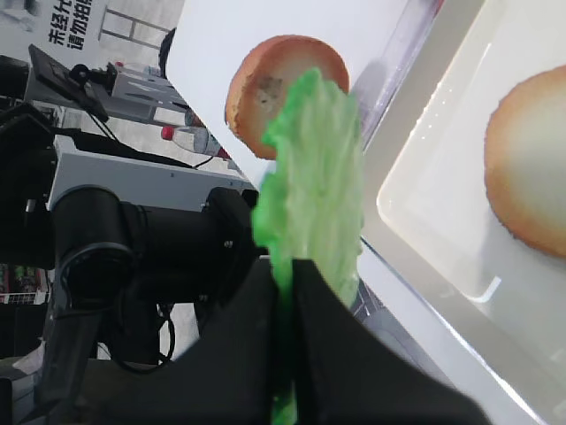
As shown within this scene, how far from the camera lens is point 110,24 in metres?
2.641

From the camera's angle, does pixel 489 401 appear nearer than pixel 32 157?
Yes

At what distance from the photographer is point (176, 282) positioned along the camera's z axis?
436 mm

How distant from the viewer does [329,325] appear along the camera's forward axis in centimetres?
8.3

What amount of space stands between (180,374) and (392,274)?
0.248 meters

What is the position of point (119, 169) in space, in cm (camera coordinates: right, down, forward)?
(-33.3, -5.9, 87.2)

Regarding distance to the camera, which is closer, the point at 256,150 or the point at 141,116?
the point at 256,150

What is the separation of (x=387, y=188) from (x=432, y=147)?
4.2 cm

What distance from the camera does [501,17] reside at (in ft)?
0.841

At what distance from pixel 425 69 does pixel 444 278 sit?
5.21 inches

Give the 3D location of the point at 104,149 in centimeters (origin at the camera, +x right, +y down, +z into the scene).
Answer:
(-47.1, -13.0, 113.1)

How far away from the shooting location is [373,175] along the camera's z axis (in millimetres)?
306

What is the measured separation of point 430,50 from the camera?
27.3cm

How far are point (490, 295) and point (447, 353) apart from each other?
0.046 m

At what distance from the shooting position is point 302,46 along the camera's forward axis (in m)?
0.297

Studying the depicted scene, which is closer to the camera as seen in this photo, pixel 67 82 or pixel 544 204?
pixel 544 204

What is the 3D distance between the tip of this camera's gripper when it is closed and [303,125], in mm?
47

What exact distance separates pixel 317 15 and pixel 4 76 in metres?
1.212

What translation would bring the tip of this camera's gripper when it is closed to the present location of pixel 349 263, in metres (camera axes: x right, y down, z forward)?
(0.025, -0.001, 0.040)

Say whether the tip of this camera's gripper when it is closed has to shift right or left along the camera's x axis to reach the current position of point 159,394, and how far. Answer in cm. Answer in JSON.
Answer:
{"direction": "left", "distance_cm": 1.7}

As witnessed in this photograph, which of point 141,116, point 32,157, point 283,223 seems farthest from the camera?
point 141,116

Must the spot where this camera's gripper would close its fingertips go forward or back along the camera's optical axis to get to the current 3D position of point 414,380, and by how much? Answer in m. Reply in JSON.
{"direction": "back", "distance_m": 0.059}

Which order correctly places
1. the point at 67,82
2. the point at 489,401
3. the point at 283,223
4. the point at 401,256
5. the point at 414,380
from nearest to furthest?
the point at 414,380 → the point at 283,223 → the point at 489,401 → the point at 401,256 → the point at 67,82

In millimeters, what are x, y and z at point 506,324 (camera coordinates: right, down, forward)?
(118, 67, 233)

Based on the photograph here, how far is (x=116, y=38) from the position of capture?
269.4 centimetres

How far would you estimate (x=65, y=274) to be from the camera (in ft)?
1.172
